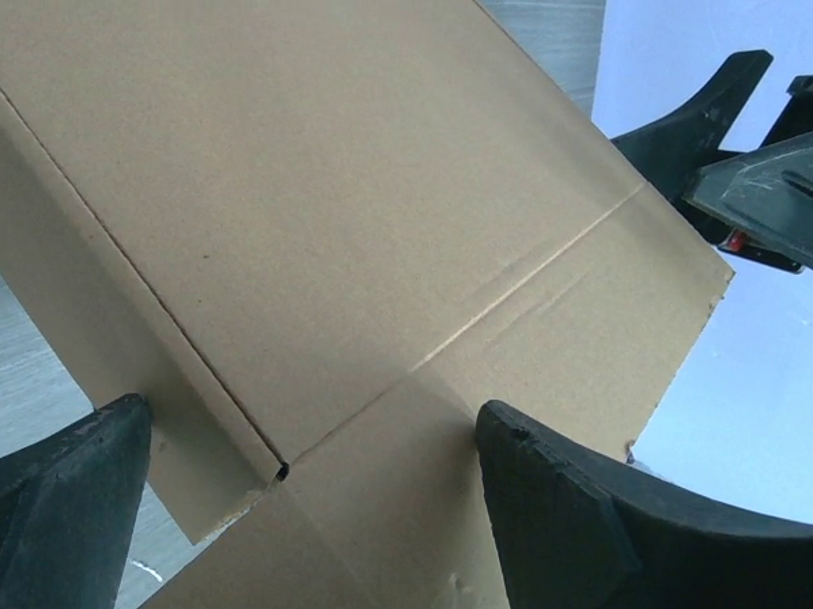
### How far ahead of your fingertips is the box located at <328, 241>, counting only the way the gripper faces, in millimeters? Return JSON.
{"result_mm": 36}

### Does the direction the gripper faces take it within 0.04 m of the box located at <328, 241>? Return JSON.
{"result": true}

